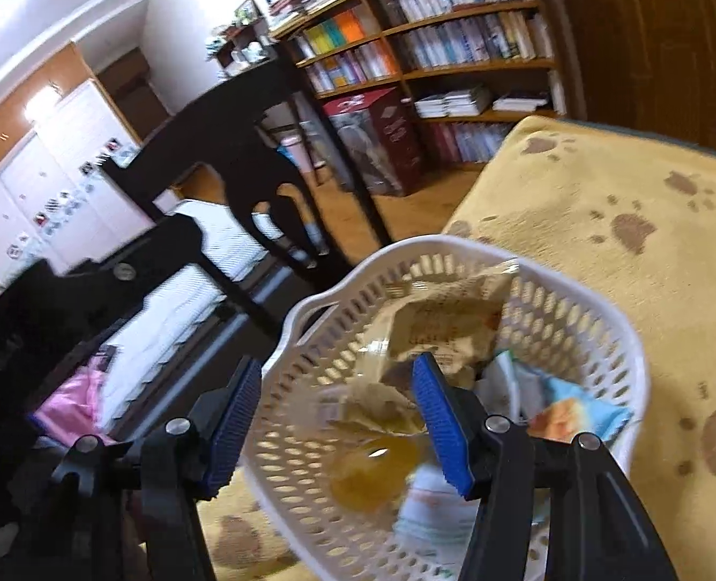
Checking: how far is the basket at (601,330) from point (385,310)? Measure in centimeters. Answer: 10.3 cm
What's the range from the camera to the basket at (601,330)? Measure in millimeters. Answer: 119 mm
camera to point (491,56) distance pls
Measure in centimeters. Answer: 107.7 cm
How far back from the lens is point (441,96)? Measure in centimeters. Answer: 138.2 cm
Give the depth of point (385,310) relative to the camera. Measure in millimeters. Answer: 143 mm
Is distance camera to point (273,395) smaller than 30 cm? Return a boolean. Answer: true
